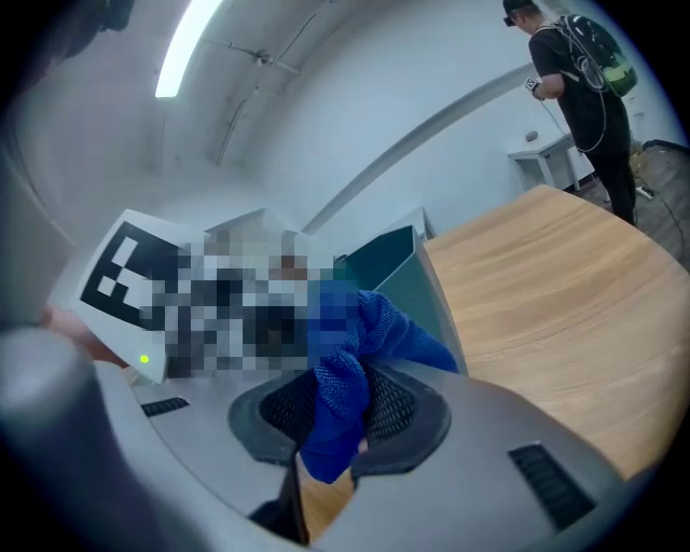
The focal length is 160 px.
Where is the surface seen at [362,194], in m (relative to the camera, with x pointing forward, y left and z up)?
(2.012, -0.268, 1.034)

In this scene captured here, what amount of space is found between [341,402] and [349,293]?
0.194ft

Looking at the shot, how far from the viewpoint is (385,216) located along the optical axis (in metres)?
2.055

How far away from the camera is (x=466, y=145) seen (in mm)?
1224

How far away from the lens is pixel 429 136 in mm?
1345

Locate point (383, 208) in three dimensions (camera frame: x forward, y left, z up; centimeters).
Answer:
(201.0, -53.1, 84.3)

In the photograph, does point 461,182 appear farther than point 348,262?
Yes

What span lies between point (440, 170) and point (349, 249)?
163.7cm

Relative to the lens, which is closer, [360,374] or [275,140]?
[360,374]

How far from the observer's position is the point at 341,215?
228.9 centimetres

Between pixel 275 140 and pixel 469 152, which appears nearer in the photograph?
pixel 469 152

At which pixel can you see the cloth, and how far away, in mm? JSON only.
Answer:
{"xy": [339, 395], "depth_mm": 73}

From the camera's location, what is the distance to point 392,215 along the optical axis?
2009 mm

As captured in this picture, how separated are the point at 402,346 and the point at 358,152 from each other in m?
2.143

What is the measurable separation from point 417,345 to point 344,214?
7.656ft

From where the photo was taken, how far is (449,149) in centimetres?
133.3

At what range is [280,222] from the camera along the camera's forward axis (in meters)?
2.444

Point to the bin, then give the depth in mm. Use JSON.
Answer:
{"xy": [387, 268], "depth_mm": 269}

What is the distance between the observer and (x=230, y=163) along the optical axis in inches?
82.77
